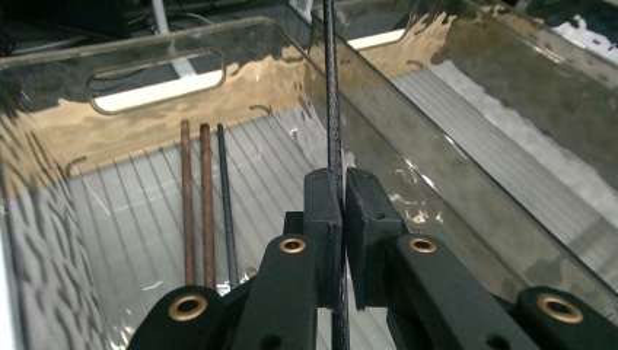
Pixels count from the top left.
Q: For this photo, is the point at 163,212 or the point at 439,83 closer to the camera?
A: Pretty sure it's the point at 163,212.
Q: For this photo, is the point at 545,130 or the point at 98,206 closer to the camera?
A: Pretty sure it's the point at 98,206.
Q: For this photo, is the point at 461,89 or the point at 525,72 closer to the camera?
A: Pretty sure it's the point at 525,72.
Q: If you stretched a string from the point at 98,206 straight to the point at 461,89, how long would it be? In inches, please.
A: That's roughly 13 inches.
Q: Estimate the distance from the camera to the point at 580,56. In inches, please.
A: 10 inches.
